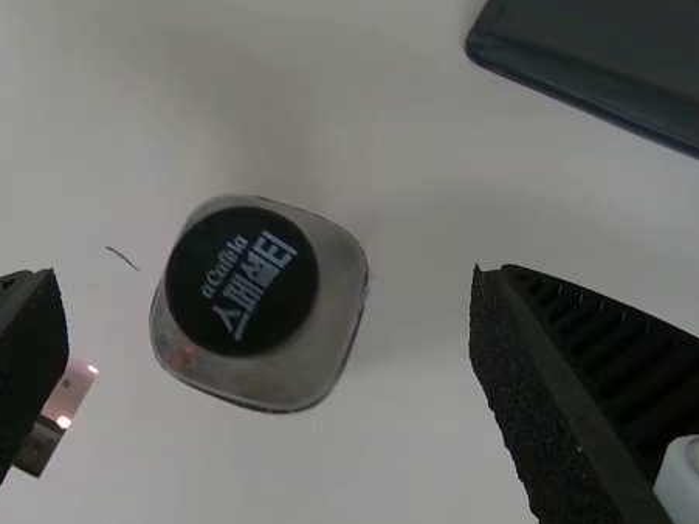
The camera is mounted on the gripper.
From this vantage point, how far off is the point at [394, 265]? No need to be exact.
12 in
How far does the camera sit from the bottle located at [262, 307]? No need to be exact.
6 in
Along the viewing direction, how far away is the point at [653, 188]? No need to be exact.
13 in
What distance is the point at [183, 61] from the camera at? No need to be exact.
13 in
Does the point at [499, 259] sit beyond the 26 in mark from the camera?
no
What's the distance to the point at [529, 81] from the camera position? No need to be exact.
13 in
